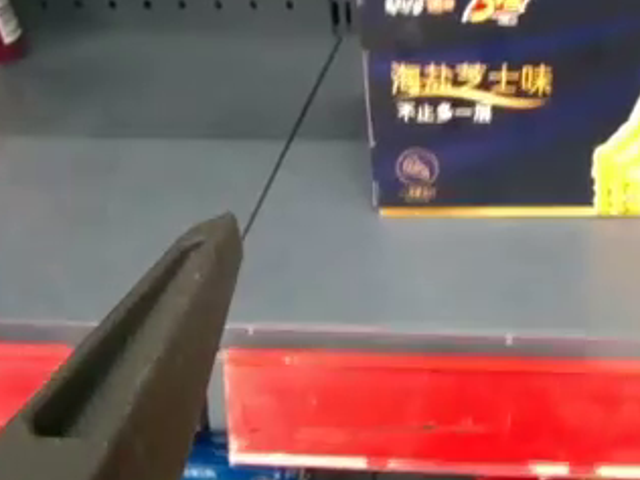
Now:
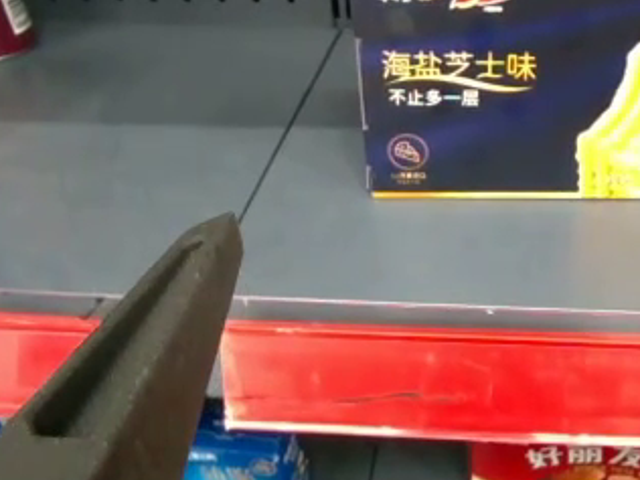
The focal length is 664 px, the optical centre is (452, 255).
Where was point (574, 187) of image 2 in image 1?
[589, 203]
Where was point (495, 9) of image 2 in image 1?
[509, 20]
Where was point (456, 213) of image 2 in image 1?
[468, 231]
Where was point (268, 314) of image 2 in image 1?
[270, 342]
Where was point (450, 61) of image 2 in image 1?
[462, 75]
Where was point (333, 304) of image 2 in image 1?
[342, 332]
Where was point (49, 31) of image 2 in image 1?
[41, 39]
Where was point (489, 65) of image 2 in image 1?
[502, 78]
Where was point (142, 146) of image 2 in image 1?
[139, 162]
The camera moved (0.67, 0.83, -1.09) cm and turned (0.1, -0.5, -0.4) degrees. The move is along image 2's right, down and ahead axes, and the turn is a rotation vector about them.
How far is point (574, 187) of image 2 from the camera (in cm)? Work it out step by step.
Match in image 1: (589, 203)
Lens distortion: small
Corrected for the turn = (589, 203) rotated by (-0.1, 0.5, 0.4) degrees = (595, 205)
Disparity in x = 595 − 574 = 21 px
Pixels from centre = 595 − 452 = 143 px
Depth = (focal length × move right − pixels from centre × move ahead) / disparity = (664 × 0.67 − 143 × (-1.09)) / 21 = (444.88 − (-155.87)) / 21 = 600.75 / 21 = 28.6 cm
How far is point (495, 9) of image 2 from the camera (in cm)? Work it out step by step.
Match in image 1: (509, 20)
Lens distortion: small
Corrected for the turn = (509, 20) rotated by (-0.1, 0.5, 0.4) degrees = (516, 22)
Disparity in x = 516 − 495 = 21 px
Pixels from centre = 516 − 452 = 64 px
Depth = (focal length × move right − pixels from centre × move ahead) / disparity = (664 × 0.67 − 64 × (-1.09)) / 21 = (444.88 − (-69.76)) / 21 = 514.64 / 21 = 24.5 cm
